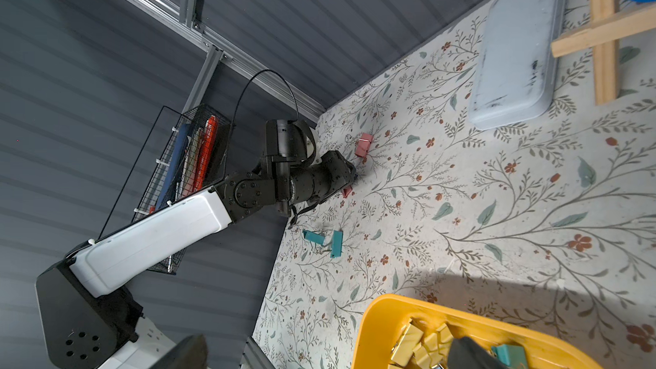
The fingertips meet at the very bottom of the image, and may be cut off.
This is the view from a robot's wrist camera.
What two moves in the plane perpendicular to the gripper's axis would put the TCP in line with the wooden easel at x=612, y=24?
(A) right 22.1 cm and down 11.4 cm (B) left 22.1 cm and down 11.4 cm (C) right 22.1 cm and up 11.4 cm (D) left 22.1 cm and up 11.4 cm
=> C
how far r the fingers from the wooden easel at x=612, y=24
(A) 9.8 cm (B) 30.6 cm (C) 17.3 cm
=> B
